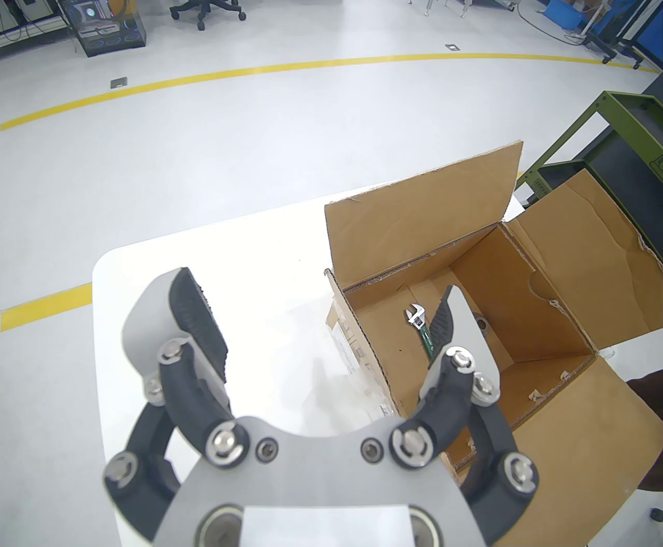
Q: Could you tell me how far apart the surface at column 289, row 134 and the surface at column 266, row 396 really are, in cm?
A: 157.4 centimeters
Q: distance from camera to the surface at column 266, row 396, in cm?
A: 40.7 centimeters
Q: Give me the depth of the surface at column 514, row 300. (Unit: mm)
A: 418 millimeters
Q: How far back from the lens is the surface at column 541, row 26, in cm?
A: 303.8 centimeters
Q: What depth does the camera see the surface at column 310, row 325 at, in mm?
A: 462 millimeters
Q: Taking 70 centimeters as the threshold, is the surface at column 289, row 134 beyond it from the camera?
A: Yes
